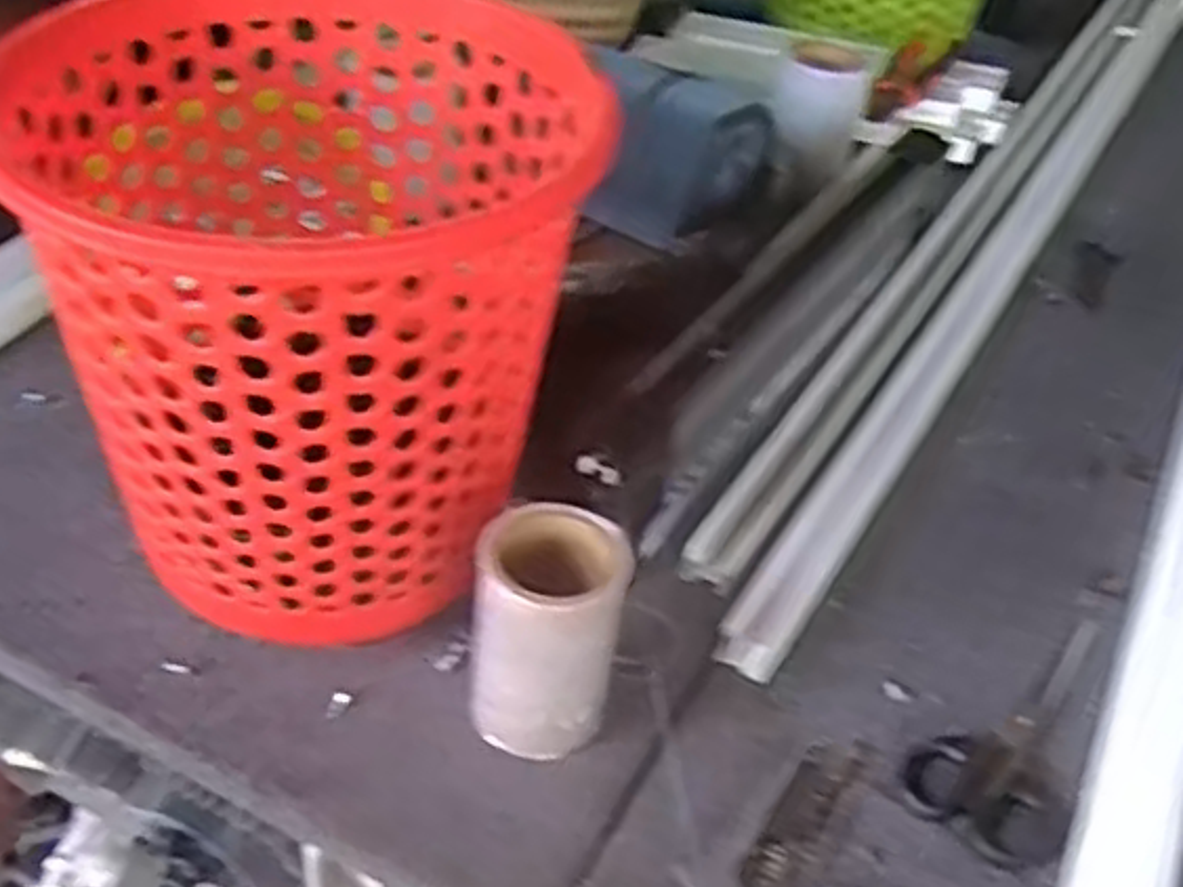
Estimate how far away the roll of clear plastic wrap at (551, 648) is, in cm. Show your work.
Edges: (566, 504), (512, 755)
Actual size parallel to the image plane ≈ 11.5 cm
Apparent size = sqrt((566 - 512)^2 + (755 - 504)^2) = 257 px
Focal length ≈ 1230 px
Depth = focal length * actual size / apparent size = 1230 * 11.5 / 257 = 55.0 cm
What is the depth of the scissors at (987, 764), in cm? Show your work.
Edges: (895, 781), (1100, 624)
Actual size parallel to the image plane ≈ 12.4 cm
Apparent size = sqrt((1100 - 895)^2 + (781 - 624)^2) = 258 px
Depth = focal length * actual size / apparent size = 1230 * 12.4 / 258 = 59.1 cm
